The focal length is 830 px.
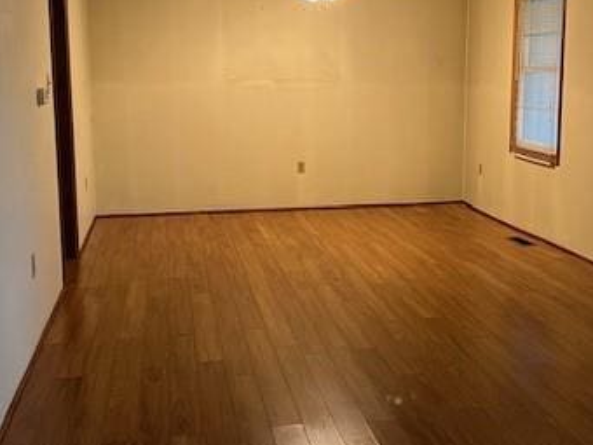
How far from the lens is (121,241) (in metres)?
6.58

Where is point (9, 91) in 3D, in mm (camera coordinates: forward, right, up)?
(3591, -1201, 552)

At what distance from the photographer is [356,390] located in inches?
140

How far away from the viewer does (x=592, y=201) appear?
5.64 meters

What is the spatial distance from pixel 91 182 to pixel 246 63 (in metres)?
1.72

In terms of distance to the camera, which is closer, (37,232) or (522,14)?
(37,232)

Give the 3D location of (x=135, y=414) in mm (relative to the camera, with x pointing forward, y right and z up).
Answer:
(3359, -632, -757)

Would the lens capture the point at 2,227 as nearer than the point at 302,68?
Yes

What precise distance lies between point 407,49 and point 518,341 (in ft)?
14.1

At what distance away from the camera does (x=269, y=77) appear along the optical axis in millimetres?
7627

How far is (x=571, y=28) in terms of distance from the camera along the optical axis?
229 inches

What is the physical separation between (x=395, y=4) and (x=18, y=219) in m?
4.94

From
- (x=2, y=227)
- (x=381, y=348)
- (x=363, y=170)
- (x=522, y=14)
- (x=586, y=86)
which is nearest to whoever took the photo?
(x=2, y=227)

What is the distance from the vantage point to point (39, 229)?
4323 millimetres

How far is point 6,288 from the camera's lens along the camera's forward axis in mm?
3411

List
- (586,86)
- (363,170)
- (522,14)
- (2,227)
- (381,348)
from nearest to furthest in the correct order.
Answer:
(2,227)
(381,348)
(586,86)
(522,14)
(363,170)

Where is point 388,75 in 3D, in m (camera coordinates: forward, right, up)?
(7.82, 0.87, 1.39)

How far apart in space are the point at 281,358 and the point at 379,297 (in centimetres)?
116

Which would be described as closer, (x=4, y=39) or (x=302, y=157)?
(x=4, y=39)

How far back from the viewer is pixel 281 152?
778 centimetres

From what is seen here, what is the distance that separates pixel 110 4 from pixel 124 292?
10.6 feet

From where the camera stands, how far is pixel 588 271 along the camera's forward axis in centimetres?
547

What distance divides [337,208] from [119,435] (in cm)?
495
